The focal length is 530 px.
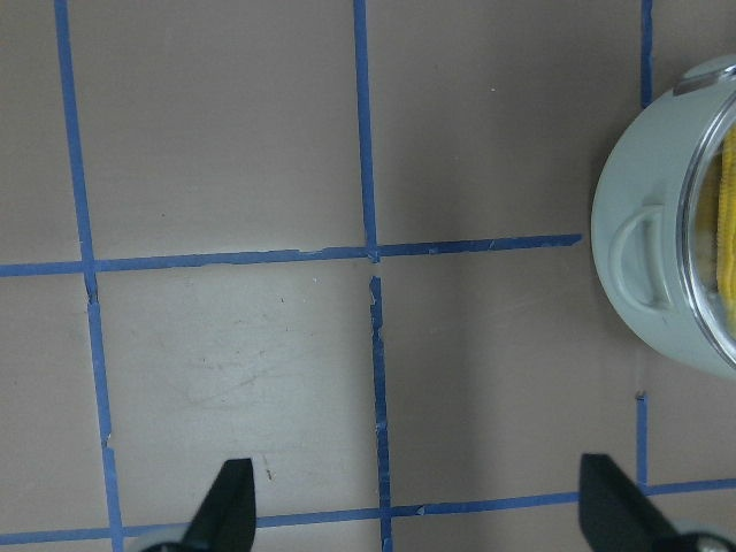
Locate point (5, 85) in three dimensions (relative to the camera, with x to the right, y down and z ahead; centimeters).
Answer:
(-29.3, -15.4, 42.4)

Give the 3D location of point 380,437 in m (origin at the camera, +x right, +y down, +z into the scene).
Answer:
(0.008, 0.142, 0.474)

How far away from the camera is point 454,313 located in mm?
465

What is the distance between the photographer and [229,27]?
1.408 feet

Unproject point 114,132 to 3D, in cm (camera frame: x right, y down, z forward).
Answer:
(-20.9, -11.8, 43.3)

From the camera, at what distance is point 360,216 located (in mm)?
452

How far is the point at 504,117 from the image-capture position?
0.449m

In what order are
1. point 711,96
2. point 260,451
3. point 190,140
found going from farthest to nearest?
point 260,451 > point 190,140 > point 711,96

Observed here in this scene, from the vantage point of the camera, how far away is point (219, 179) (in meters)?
0.442

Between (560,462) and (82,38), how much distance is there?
544 millimetres

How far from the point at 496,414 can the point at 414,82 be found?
29.7 centimetres

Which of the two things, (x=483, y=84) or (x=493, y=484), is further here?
(x=493, y=484)

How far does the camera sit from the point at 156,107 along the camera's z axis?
1.420 ft

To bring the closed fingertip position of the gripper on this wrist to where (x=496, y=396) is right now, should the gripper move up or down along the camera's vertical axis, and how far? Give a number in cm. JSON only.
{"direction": "down", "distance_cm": 4.8}

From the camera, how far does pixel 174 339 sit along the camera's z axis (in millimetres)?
454

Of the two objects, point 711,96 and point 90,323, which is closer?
point 711,96

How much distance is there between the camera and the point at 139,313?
1.477 feet

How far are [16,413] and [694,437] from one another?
0.603 meters

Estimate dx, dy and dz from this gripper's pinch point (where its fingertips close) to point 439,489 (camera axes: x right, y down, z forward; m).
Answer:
(0.050, 0.134, 0.322)

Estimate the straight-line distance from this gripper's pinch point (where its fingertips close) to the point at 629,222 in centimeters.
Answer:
25.8

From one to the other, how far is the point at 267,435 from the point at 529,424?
234 mm

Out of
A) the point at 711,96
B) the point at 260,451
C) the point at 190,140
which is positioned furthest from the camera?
the point at 260,451

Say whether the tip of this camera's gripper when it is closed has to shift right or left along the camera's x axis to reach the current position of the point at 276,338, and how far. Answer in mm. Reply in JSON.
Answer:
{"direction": "left", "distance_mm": 94}

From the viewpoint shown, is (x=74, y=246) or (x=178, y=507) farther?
(x=178, y=507)

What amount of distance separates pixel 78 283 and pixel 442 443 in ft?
1.119

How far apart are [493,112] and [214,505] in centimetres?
40.4

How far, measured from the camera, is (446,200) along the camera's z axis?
0.454 metres
